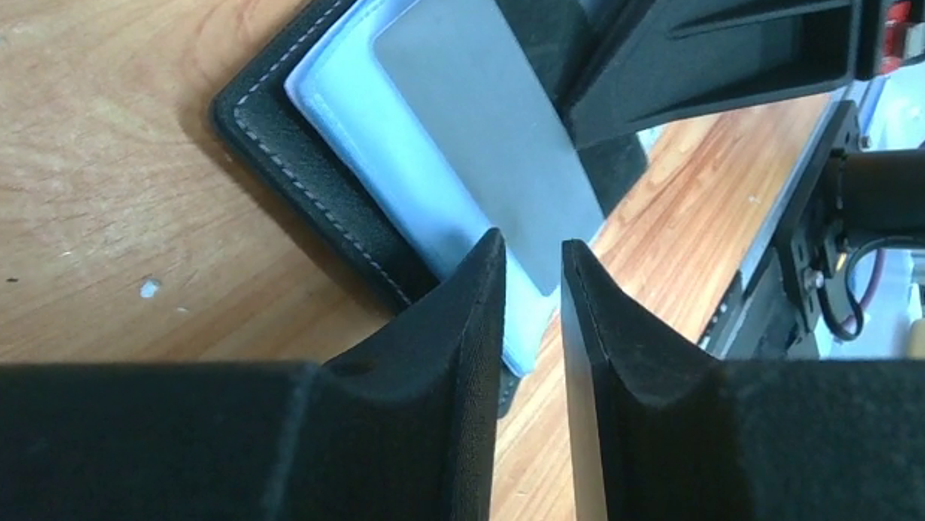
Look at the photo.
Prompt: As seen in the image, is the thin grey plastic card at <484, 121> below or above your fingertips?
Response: above

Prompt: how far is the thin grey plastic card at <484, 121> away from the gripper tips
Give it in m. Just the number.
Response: 0.032

